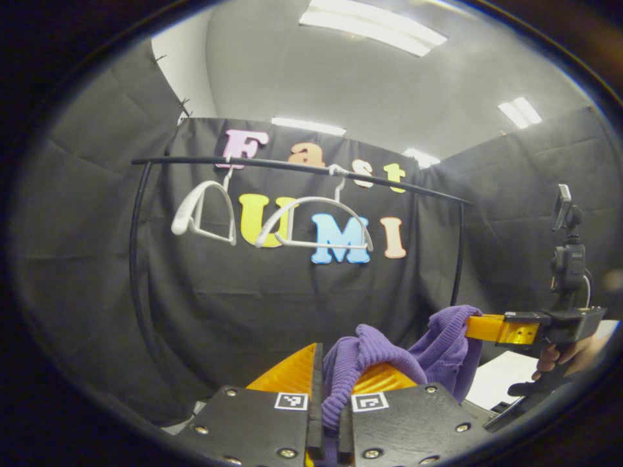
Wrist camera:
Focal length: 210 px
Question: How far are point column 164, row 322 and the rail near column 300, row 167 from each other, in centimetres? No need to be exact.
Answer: 107 centimetres.

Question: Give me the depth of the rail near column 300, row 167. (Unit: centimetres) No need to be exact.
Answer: 42 centimetres.

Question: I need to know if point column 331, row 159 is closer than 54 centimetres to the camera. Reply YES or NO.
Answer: NO.

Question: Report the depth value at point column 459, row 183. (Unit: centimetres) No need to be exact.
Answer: 117 centimetres.

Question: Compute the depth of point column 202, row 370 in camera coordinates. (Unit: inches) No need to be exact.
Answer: 32 inches.

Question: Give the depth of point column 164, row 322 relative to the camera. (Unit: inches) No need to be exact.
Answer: 31 inches.

